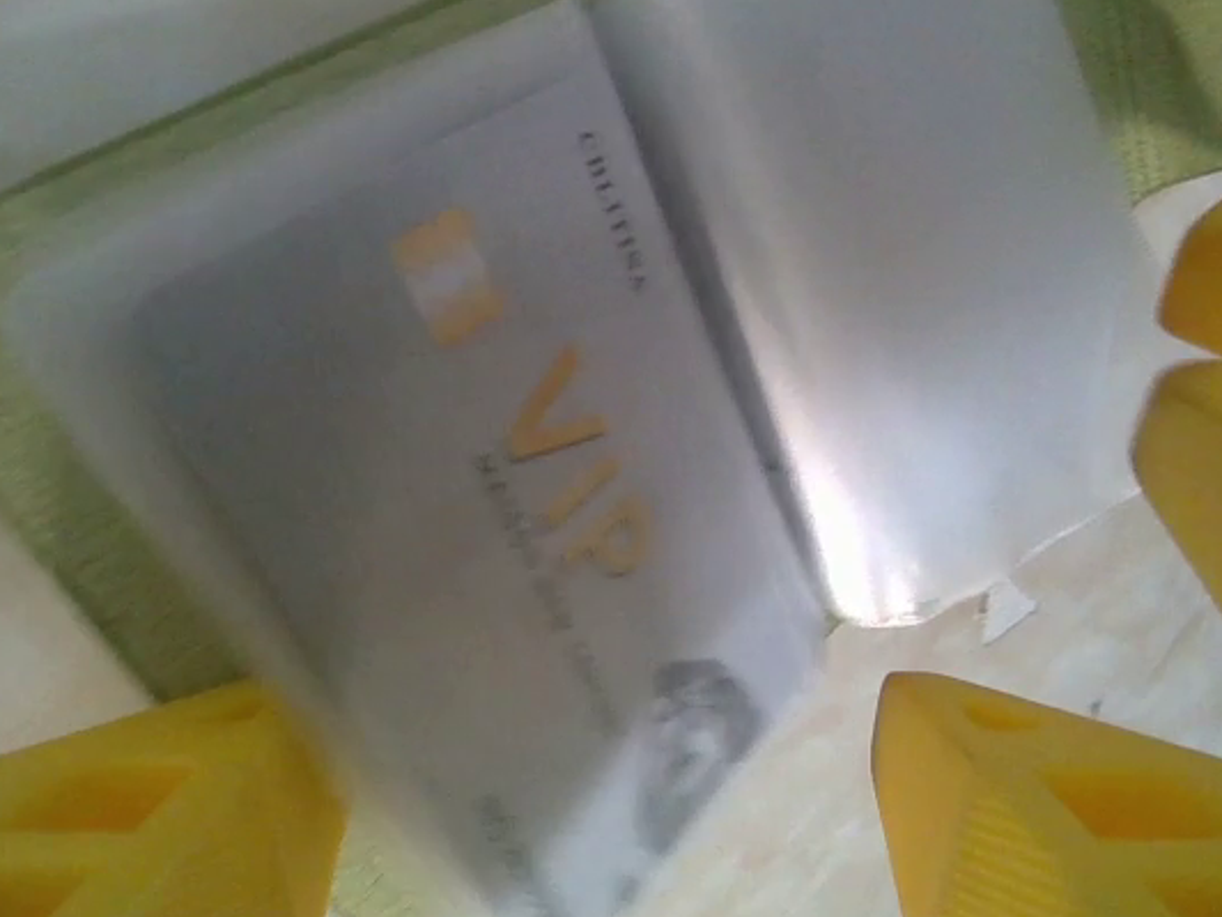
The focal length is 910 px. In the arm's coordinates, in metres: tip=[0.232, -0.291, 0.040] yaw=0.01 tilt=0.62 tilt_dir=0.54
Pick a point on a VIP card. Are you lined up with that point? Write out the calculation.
VIP card: at (508, 469)
Going straight down, the gripper lands at: (589, 693)
Gap right in the image ≈ -0.009 m
Gap up in the image ≈ 0.026 m
Image right, in the arm's axes = (cos(yaw), sin(yaw)) = (cos(0.01), sin(0.01)) = (1.000, 0.010)
Image up, in the arm's axes = (-sin(yaw), cos(yaw)) = (-0.010, 1.000)
Move = gap right × image right + gap up × image up = -0.009 × (1.000, 0.010) + 0.026 × (-0.010, 1.000) = (-0.009, 0.026) m
Goal = tip + move = (0.232, -0.291) + (-0.009, 0.026) = (0.223, -0.265) m
Distance to move = √((-0.009)² + 0.026²) = 0.028 m
Lined up (within 0.02 m)? 0.028 ≥ 0.02, so no
